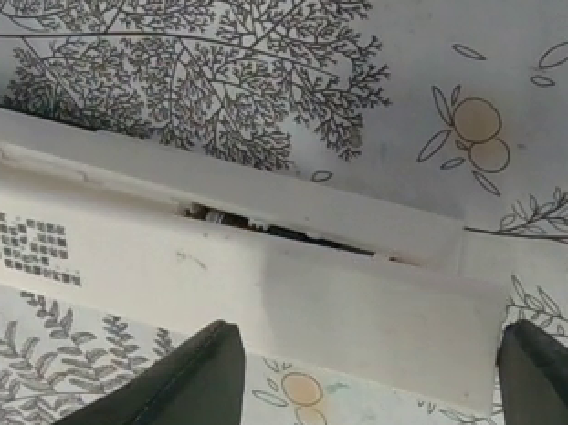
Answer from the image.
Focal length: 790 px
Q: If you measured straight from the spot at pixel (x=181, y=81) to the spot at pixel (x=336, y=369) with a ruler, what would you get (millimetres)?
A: 81mm.
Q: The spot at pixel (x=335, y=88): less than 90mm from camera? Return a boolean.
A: False
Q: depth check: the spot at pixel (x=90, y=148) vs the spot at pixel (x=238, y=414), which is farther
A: The spot at pixel (x=90, y=148).
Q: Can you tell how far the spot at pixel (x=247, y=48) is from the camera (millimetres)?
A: 182mm.
